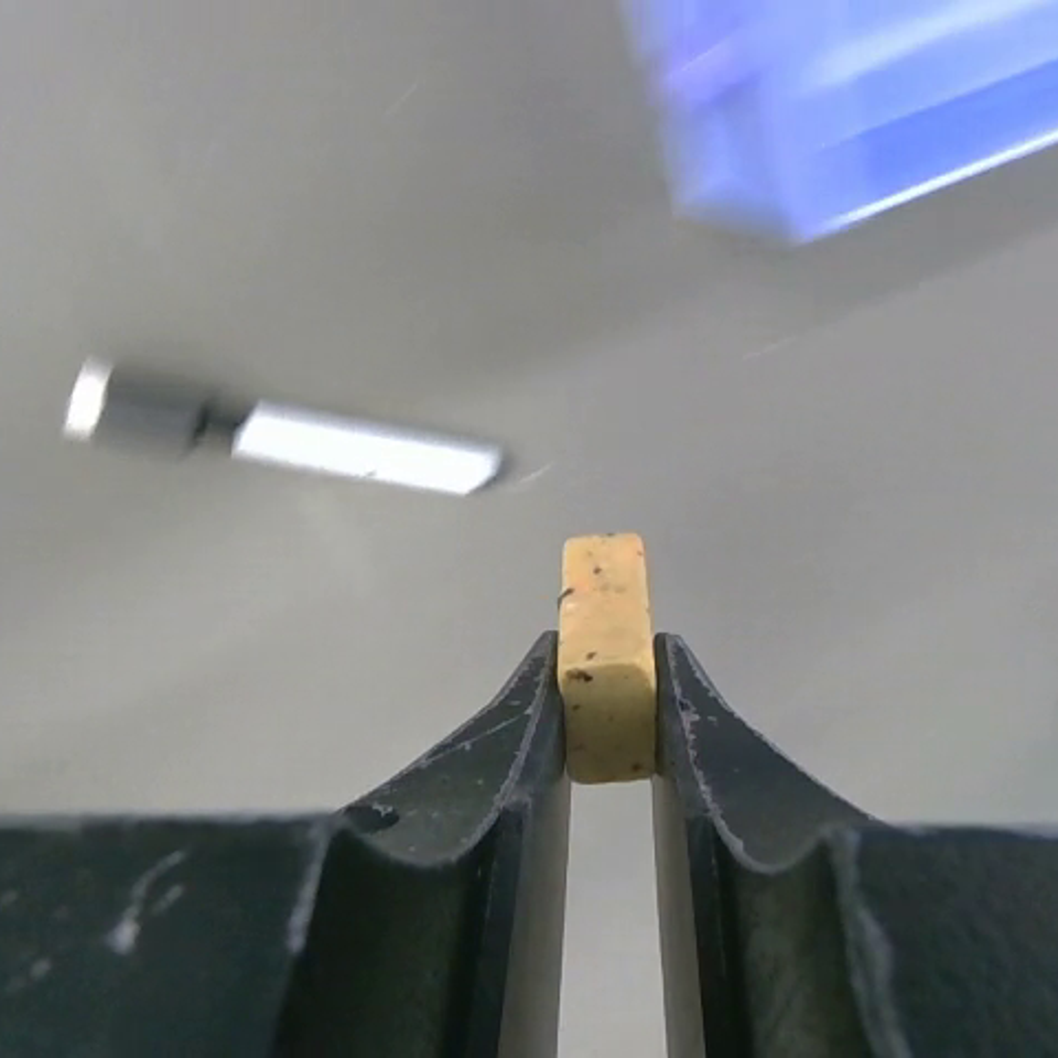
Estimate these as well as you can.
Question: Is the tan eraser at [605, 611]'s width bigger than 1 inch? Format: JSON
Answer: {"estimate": false}

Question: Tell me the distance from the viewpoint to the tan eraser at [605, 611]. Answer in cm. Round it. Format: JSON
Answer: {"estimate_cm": 14}

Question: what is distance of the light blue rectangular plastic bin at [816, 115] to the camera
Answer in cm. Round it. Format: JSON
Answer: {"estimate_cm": 25}

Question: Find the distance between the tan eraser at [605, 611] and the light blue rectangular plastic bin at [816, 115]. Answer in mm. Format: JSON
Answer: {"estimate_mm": 187}

